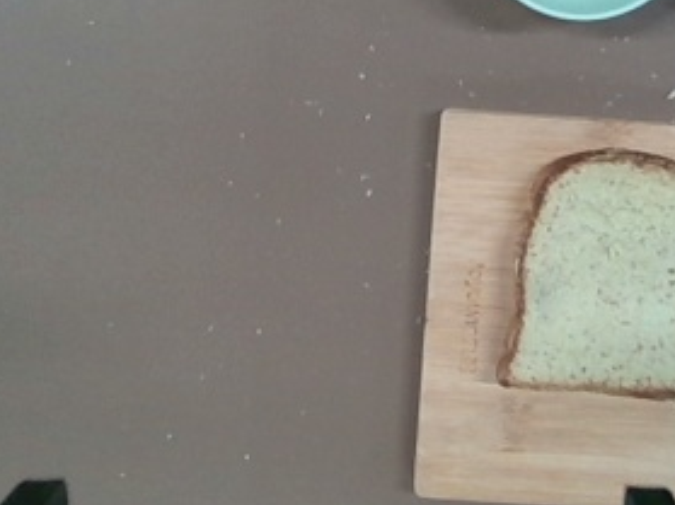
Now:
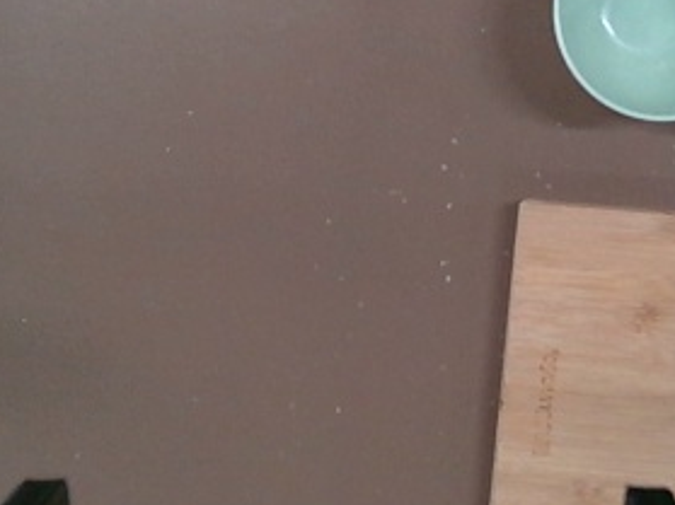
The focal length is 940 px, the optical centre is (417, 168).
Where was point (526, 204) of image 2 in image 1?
[448, 113]
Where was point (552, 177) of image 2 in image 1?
[475, 84]
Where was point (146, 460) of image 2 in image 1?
[61, 387]
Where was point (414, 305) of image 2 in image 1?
[334, 221]
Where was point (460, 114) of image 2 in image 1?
[377, 19]
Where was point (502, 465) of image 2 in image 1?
[427, 383]
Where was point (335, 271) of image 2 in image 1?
[250, 188]
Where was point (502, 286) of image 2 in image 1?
[424, 199]
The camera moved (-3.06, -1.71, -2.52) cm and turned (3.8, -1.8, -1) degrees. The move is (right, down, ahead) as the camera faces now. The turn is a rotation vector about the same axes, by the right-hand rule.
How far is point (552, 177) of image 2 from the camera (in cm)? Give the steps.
Same point in image 1: (475, 84)
Lens distortion: small
Without the rotation = (475, 84) rotated by (-3.8, 1.8, 1) degrees = (505, 148)
Disparity in x = 505 - 552 = -47 px
Pixels from centre = 505 - 417 = 88 px
Depth = (focal length * move right - pixels from centre * move ahead) / disparity = (940 * (-3.06) - 88 * (-2.52)) / (-47) = (-2876.4 - (-221.76)) / (-47) = -2654.64 / (-47) = 56.5 cm
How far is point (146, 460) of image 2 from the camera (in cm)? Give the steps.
Same point in image 1: (61, 387)
Lens distortion: small
Without the rotation = (61, 387) rotated by (-3.8, 1.8, 1) degrees = (84, 445)
Disparity in x = 84 - 146 = -62 px
Pixels from centre = 84 - 417 = -333 px
Depth = (focal length * move right - pixels from centre * move ahead) / disparity = (940 * (-3.06) - (-333) * (-2.52)) / (-62) = (-2876.4 - 839.16) / (-62) = -3715.56 / (-62) = 59.9 cm
